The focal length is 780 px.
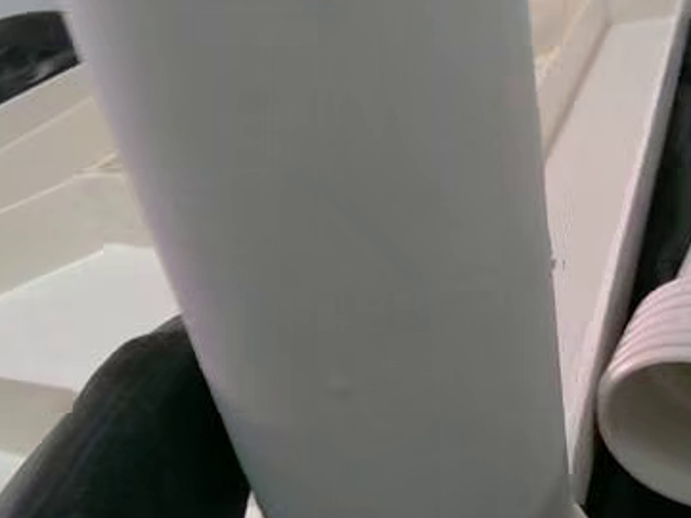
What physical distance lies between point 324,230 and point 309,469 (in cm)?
2.4

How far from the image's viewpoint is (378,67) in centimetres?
5.4

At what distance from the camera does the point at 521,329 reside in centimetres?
6.6

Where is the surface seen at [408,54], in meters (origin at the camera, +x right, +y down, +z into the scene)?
(0.005, -0.014, 0.054)

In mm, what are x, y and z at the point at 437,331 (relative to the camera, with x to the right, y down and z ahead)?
(8, 6, 62)

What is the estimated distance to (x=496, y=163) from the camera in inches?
2.35

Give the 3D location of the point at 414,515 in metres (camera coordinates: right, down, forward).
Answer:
(0.006, 0.023, 0.070)

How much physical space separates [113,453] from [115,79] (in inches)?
1.21

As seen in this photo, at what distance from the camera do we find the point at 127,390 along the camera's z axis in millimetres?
74

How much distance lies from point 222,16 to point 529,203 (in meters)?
0.029

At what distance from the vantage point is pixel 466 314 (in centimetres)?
6.2

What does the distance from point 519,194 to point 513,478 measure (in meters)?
0.027

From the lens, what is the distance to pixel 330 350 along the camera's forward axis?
0.063 meters

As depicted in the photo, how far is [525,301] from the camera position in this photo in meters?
0.066

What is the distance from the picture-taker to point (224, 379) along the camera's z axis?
2.78 inches

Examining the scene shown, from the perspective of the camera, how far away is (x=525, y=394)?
0.068m

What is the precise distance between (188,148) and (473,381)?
0.097 feet
